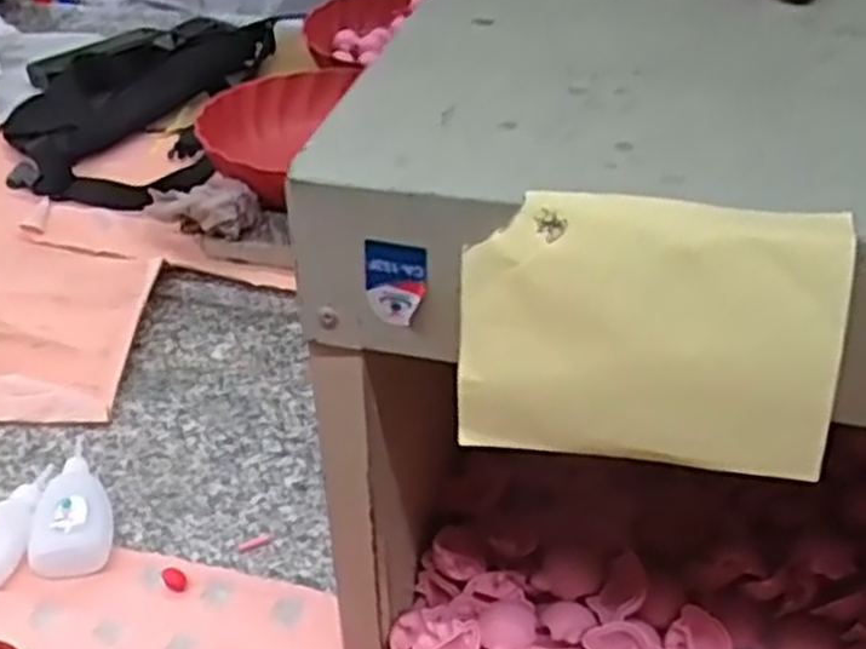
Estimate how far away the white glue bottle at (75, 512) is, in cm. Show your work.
Opposite edges: (79, 445), (52, 578)
True size ≈ 8.1 cm
Size in pixels = √((79 - 52)² + (578 - 445)²) = 136 px
Focal length ≈ 930 px
Depth = focal length · true size / size in pixels = 930 · 8.1 / 136 = 55.4 cm
